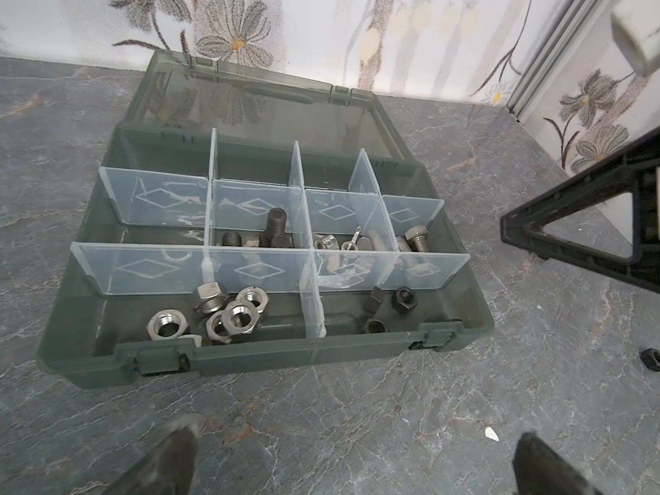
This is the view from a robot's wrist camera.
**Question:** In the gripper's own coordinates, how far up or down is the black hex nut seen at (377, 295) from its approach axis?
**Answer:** The TCP, moving up or down in the gripper frame to center on the black hex nut seen at (377, 295), needs to go 6.1cm down.

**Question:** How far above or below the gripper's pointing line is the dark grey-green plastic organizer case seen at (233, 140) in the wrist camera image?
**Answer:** 4.9cm up relative to the gripper axis.

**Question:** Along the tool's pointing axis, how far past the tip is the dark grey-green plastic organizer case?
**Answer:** I'd say 25.8cm.

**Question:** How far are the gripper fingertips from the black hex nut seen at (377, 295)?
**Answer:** 18.7cm away.

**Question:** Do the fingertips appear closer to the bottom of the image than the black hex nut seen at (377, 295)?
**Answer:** Yes.

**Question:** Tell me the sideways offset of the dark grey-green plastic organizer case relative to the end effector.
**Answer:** 10.9cm to the left to line up with the dark grey-green plastic organizer case.

